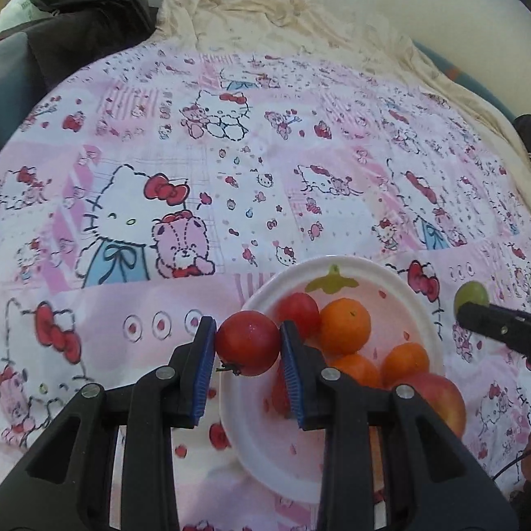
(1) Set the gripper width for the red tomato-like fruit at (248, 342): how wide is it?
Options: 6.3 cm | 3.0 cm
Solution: 3.0 cm
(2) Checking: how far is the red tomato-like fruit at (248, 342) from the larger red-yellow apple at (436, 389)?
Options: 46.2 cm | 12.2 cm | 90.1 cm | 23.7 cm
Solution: 12.2 cm
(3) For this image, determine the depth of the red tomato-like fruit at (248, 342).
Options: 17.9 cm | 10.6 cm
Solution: 10.6 cm
